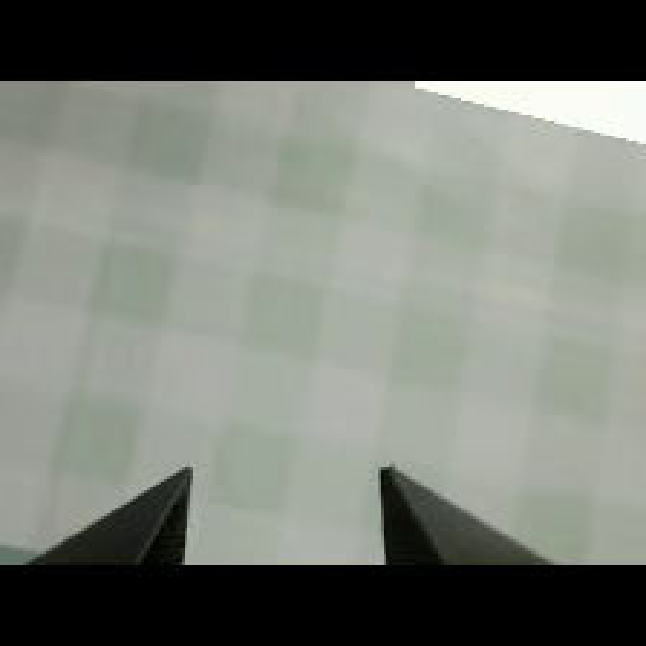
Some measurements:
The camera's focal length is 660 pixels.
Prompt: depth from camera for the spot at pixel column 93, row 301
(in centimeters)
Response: 34.0 cm

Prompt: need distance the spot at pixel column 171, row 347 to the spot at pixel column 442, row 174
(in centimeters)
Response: 17.7 cm

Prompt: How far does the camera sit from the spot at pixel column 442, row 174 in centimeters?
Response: 36.8 cm

